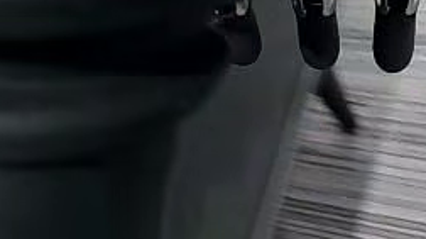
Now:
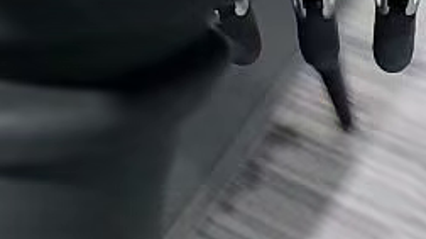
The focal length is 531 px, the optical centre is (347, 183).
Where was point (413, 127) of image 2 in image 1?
[421, 109]
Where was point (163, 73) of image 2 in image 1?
on the gripper
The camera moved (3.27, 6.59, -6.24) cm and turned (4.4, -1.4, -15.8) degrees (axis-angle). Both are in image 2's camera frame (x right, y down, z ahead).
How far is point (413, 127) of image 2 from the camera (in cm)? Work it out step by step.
Same point in image 1: (421, 109)
Lens distortion: small
With the camera's turn undone = (421, 109) rotated by (-4.4, 1.4, 15.8) degrees = (445, 174)
Disparity in y = 174 - 127 = 47 px
Pixels from centre = 174 - 183 = -9 px
Depth = (focal length * move down - pixels from centre * move ahead) / disparity = (531 * 6.59 - (-9) * (-6.24)) / 47 = (3499.29 - 56.16) / 47 = 3443.13 / 47 = 73.3 cm
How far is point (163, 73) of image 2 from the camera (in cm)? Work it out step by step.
Same point in image 1: it moves with the camera, so can't triangulate
Depth by eye ~ 6.3 cm
